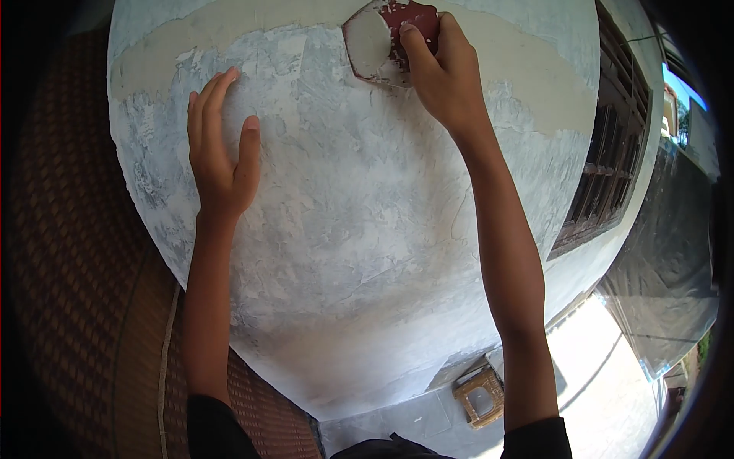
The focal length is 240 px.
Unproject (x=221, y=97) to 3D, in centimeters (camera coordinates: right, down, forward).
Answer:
(-12.1, -11.5, 14.3)

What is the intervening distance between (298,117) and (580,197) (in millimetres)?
867

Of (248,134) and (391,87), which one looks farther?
(391,87)

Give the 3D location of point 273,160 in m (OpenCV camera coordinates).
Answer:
(-0.103, -0.083, 0.237)

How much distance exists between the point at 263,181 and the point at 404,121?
0.178m

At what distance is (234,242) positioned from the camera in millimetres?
284

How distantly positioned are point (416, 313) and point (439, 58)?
49.5cm

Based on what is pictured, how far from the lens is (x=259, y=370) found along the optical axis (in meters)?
0.526

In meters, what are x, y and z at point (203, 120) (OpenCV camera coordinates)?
(-0.136, -0.096, 0.144)

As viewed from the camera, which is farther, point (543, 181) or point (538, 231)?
point (538, 231)

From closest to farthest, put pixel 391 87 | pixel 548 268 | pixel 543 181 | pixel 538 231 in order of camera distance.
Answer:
pixel 391 87 < pixel 543 181 < pixel 538 231 < pixel 548 268

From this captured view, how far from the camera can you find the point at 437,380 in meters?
1.107

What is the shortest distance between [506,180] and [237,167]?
0.246 m

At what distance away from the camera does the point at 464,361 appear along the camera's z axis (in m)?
1.001

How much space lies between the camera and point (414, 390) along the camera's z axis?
1.112m

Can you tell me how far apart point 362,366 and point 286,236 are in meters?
0.533

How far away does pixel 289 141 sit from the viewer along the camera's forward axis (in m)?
0.230

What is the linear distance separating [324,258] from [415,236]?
0.474 ft

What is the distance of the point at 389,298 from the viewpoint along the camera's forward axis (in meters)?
0.443

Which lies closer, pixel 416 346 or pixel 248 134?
pixel 248 134

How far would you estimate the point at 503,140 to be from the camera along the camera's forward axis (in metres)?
0.293

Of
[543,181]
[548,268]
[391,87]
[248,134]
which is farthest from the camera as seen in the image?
[548,268]

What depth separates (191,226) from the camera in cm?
24.9
